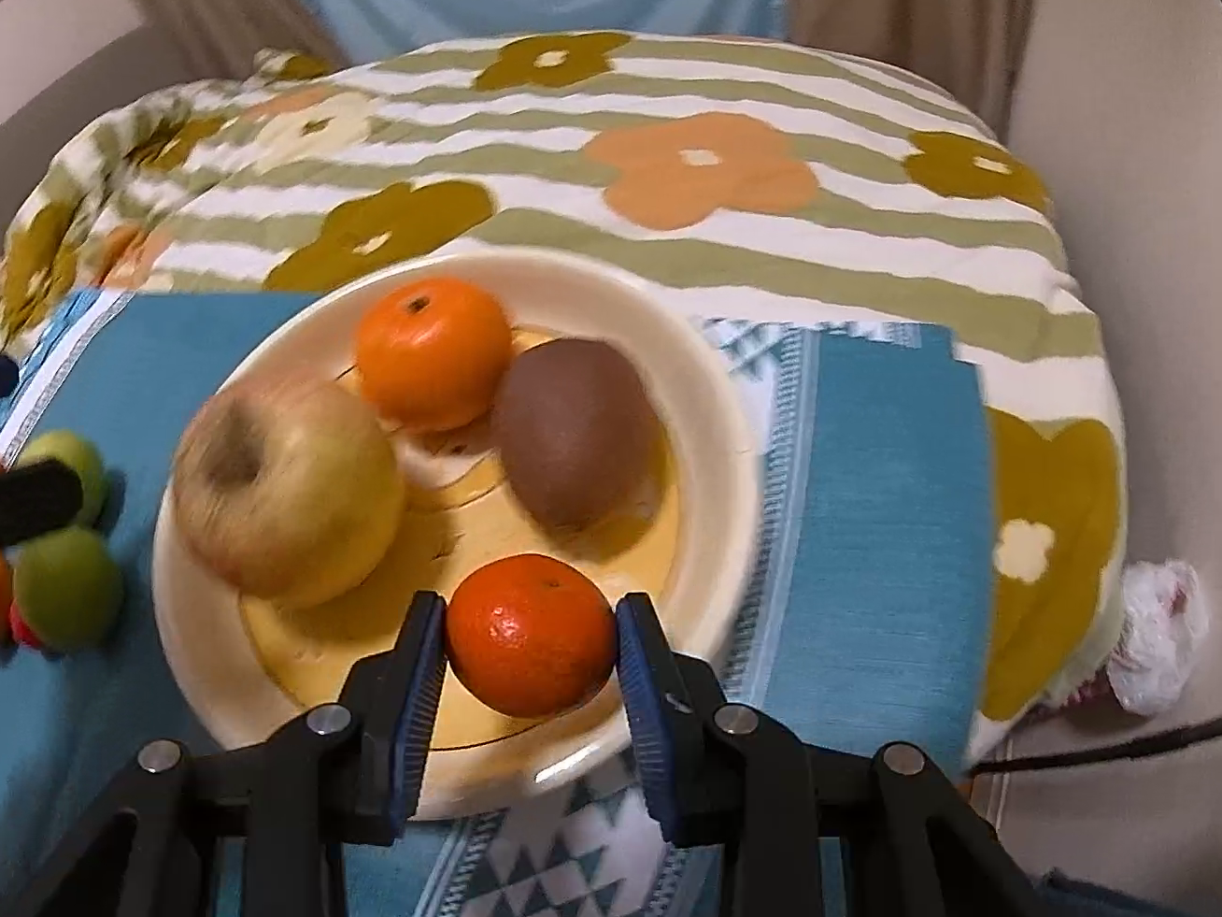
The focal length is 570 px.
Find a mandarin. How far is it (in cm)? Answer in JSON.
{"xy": [531, 632], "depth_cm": 10.5}
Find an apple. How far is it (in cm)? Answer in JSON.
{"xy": [288, 482], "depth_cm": 13.6}
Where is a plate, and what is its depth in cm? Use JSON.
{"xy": [699, 389], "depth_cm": 16.9}
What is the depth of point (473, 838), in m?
0.138
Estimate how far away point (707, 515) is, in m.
0.156
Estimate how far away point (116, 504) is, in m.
0.239
